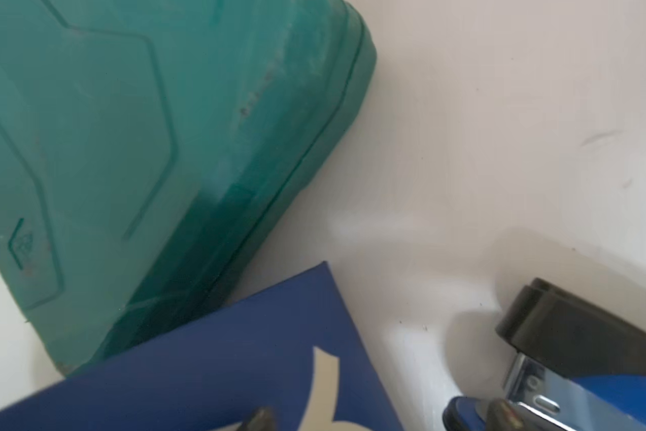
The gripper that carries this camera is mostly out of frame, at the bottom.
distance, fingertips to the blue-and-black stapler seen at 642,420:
81 millimeters.
